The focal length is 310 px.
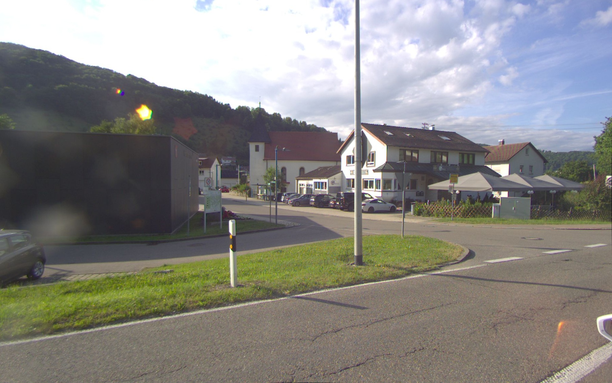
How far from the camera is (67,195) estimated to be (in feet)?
58.1

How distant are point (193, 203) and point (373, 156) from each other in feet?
67.8

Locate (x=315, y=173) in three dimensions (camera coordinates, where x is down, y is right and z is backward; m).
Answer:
(-2.95, 1.02, -47.84)

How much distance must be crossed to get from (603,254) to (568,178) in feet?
104

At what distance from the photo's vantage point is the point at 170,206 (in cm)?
1914

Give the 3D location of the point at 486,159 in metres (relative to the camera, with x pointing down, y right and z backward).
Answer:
(-5.35, 28.55, -50.24)

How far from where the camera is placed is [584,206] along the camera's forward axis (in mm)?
25014

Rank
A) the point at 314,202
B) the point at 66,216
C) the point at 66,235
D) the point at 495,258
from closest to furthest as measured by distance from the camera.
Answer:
the point at 495,258 → the point at 66,235 → the point at 66,216 → the point at 314,202

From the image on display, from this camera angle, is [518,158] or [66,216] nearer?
[66,216]

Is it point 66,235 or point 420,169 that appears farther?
point 420,169

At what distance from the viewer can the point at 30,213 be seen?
683 inches

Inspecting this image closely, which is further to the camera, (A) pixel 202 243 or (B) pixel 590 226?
(B) pixel 590 226

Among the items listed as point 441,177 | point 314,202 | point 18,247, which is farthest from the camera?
point 314,202

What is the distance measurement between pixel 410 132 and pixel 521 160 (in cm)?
2154

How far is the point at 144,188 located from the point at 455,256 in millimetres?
17269

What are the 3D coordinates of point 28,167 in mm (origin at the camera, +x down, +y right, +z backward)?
(-1381, -15314, -17177)

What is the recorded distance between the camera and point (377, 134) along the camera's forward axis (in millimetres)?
36470

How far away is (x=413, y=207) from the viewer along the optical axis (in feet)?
93.1

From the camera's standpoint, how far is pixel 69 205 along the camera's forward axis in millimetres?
17811

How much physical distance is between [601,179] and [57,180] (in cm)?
3924

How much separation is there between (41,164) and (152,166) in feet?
18.5

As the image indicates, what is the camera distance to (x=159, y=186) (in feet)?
61.6

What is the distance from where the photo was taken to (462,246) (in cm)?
943
